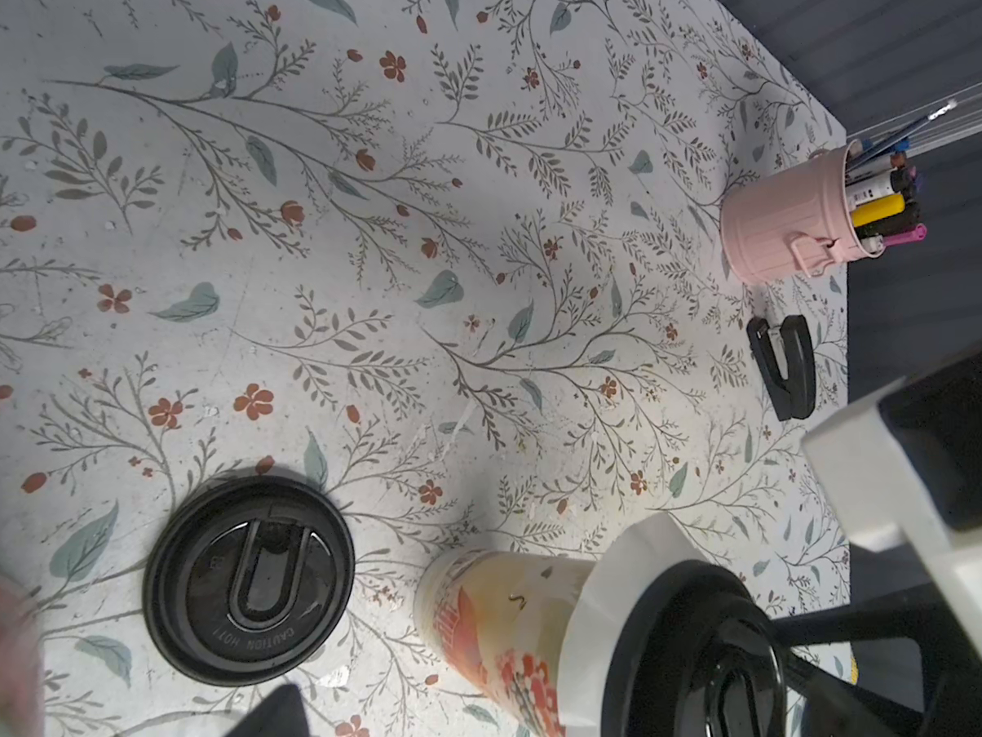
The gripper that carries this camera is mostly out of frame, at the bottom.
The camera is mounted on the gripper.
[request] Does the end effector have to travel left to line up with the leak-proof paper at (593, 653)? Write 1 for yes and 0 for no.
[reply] 0
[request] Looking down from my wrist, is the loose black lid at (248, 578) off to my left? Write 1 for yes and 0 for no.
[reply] 1
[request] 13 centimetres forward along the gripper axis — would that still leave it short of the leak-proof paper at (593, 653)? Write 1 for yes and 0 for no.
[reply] 0
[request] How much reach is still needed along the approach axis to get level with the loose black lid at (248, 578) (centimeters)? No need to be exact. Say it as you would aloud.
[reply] Twelve centimetres
